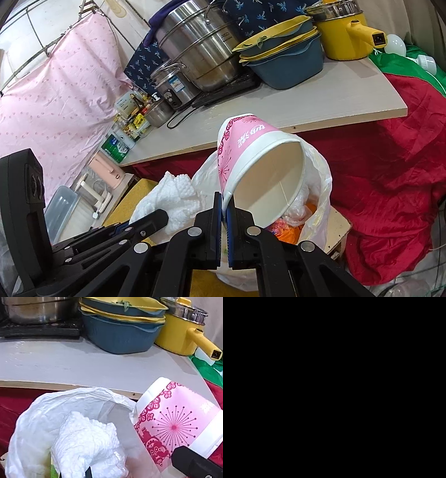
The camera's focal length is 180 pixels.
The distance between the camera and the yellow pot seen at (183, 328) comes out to 47.9 centimetres.
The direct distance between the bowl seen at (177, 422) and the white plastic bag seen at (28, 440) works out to 22.0 centimetres.
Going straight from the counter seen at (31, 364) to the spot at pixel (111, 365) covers 18.0 centimetres.
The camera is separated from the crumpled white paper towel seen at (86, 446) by 11.0 centimetres.
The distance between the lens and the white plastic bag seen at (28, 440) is 25.0 centimetres.
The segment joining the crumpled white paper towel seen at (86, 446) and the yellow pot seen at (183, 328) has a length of 48.4 centimetres.
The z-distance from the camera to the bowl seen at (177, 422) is 14.5 centimetres.
